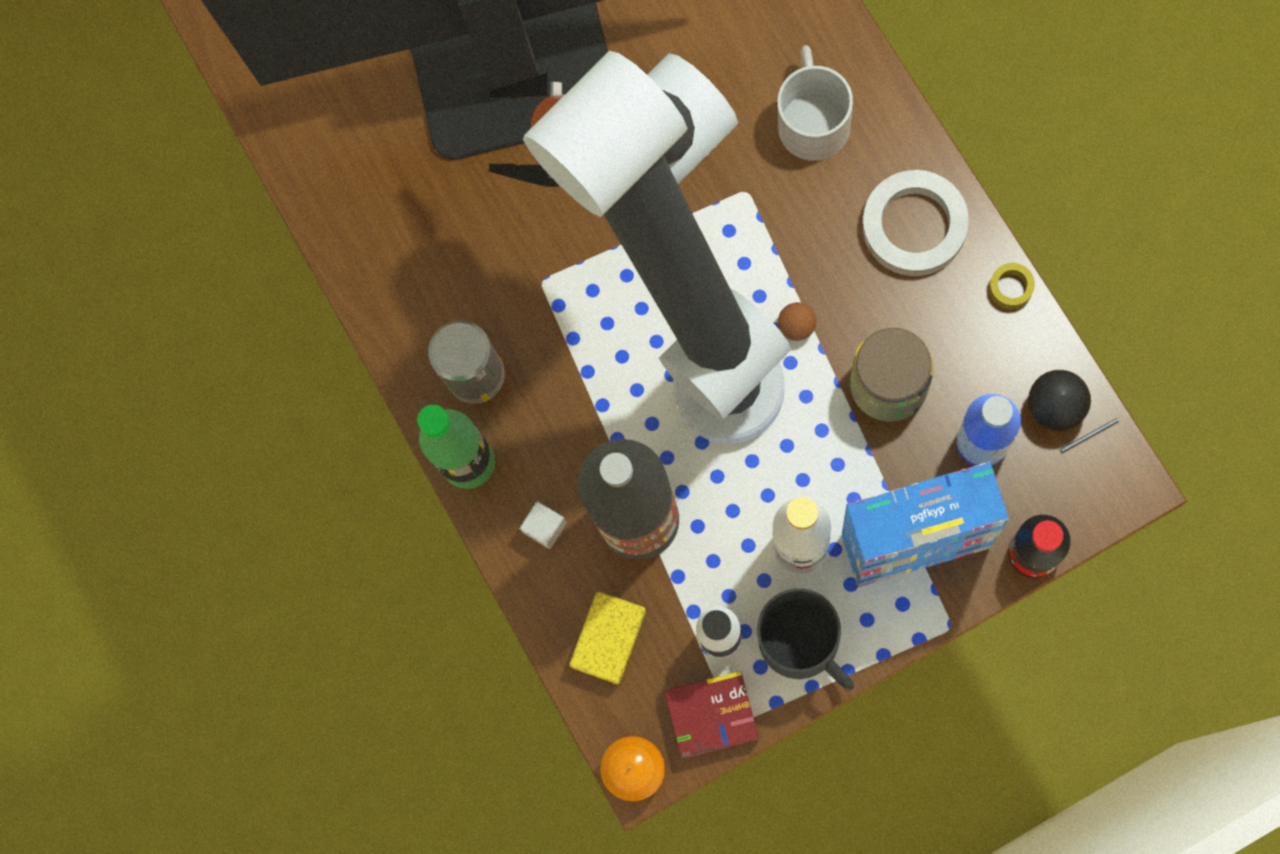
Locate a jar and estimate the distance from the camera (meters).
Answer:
(891, 374), 2.156 meters

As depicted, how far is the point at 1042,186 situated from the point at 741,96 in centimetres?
99.3

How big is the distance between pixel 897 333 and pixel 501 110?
0.533m

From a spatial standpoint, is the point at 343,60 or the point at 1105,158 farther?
the point at 1105,158

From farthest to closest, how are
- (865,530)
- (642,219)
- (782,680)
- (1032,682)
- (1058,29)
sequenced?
(1058,29) → (1032,682) → (782,680) → (865,530) → (642,219)

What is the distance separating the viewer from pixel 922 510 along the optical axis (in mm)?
2020

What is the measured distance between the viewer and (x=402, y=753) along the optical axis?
3.080m

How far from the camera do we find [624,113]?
5.418ft

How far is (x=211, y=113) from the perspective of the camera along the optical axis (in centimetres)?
330.8

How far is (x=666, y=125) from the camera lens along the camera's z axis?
5.473ft

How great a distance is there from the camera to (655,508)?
6.578ft

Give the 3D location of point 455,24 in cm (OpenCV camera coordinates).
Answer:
(-19.6, -42.8, 218.2)

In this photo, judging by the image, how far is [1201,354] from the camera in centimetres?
311.5

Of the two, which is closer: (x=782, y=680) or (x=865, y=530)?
(x=865, y=530)

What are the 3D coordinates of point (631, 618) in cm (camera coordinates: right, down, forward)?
(-0.9, 20.5, 219.4)

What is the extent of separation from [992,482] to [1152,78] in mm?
1405

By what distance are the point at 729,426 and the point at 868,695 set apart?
0.949m

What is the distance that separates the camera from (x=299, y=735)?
309.7 cm
